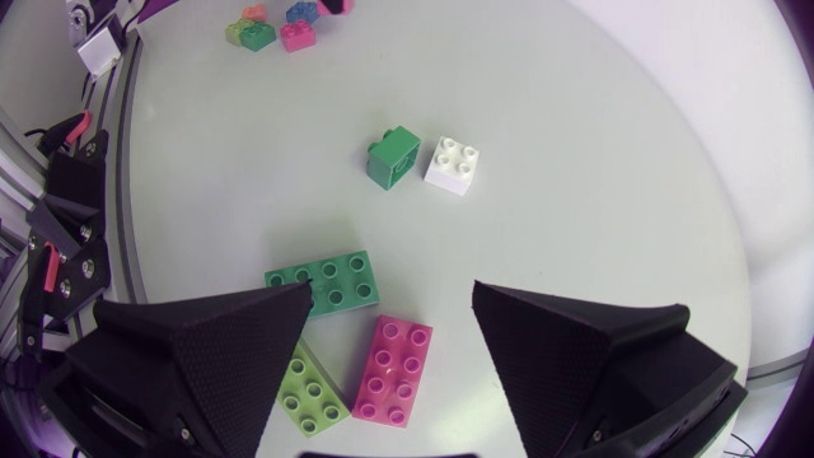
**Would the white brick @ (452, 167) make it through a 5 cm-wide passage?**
yes

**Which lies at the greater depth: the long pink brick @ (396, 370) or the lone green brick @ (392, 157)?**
the lone green brick

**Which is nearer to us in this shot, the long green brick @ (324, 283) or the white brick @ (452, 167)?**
the long green brick

